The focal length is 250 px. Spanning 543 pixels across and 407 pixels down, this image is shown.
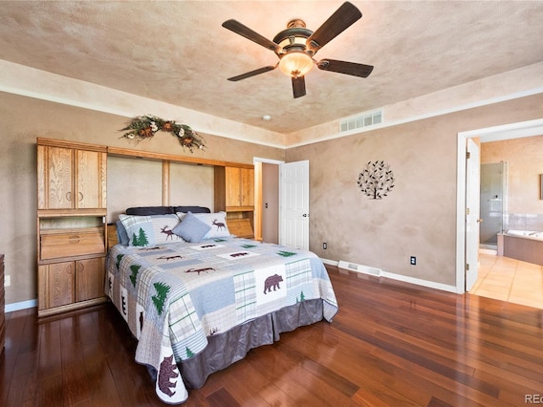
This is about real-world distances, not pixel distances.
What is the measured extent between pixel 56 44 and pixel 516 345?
4.95 metres

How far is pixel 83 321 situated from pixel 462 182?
185 inches

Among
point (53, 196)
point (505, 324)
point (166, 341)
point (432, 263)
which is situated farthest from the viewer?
point (432, 263)

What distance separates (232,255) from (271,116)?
279 cm

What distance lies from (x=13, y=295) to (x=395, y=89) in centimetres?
519

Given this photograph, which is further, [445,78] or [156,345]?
[445,78]

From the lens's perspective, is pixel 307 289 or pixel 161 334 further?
pixel 307 289

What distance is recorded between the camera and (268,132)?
530 cm

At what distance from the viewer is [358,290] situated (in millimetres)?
3393

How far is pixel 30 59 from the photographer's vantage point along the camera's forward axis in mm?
2823

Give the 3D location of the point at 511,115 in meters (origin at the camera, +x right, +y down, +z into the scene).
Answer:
(2.79, -1.02, 2.84)

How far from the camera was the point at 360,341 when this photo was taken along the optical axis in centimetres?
219

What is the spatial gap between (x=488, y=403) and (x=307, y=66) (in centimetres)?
257

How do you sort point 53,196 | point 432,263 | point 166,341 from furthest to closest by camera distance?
point 432,263 > point 53,196 > point 166,341

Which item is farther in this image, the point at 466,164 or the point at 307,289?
the point at 466,164

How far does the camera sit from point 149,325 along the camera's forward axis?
175 centimetres

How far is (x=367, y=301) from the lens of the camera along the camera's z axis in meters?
3.05

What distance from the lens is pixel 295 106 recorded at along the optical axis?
13.0 ft

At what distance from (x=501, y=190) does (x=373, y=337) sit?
5.93 m

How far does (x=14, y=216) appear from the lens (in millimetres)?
2957

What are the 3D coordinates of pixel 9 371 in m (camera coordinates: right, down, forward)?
(-1.86, 1.19, 1.88)

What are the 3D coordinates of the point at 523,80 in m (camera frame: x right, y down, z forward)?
(2.83, -1.38, 2.75)

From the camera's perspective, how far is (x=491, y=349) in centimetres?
202
